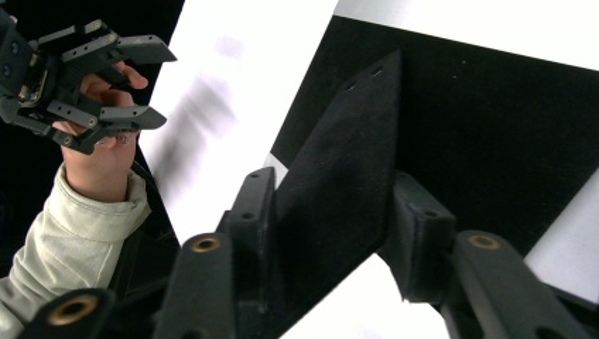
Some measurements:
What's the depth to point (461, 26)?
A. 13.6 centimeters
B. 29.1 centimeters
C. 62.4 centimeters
A. 13.6 centimeters
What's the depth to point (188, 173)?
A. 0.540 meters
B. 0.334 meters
B. 0.334 meters
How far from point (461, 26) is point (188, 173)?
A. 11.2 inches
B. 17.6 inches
A. 11.2 inches
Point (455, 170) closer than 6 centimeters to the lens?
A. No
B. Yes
A. No
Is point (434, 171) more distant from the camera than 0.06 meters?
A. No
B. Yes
B. Yes
